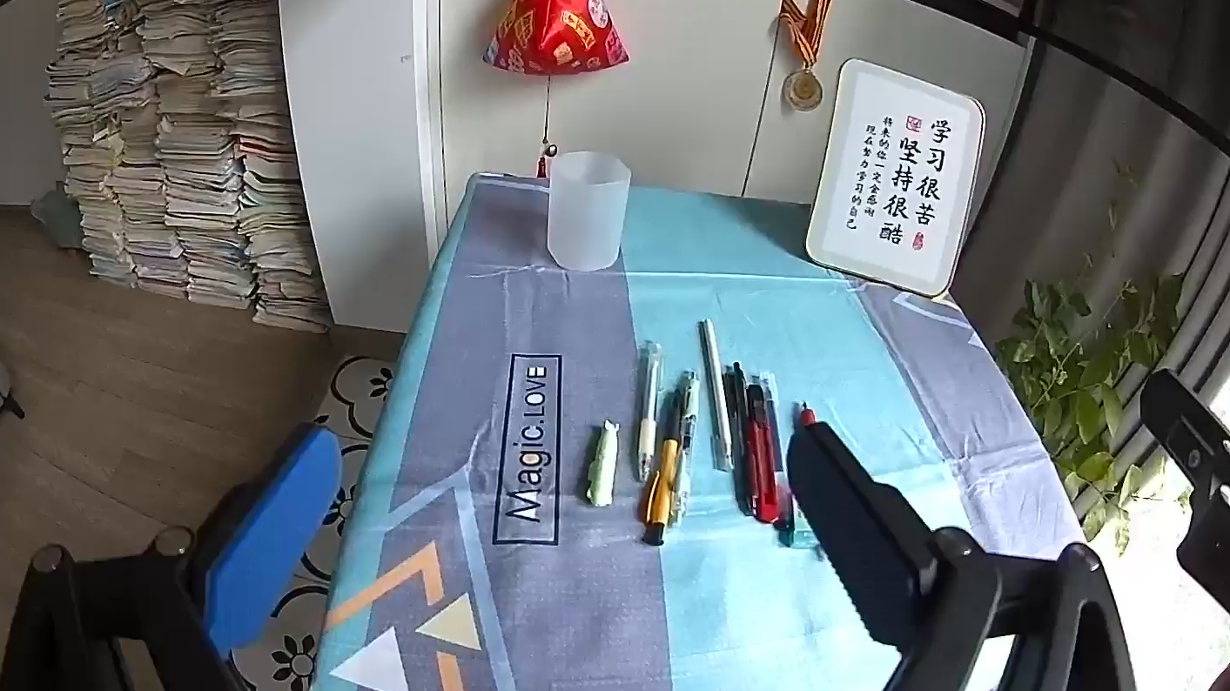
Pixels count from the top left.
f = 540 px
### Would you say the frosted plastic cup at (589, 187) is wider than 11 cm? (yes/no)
No

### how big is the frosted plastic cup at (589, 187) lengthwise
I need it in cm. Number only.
11.6

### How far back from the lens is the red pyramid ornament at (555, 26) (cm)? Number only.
60.4

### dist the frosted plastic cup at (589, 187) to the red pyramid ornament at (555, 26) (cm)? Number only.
27.1

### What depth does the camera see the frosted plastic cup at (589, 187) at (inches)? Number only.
18.2

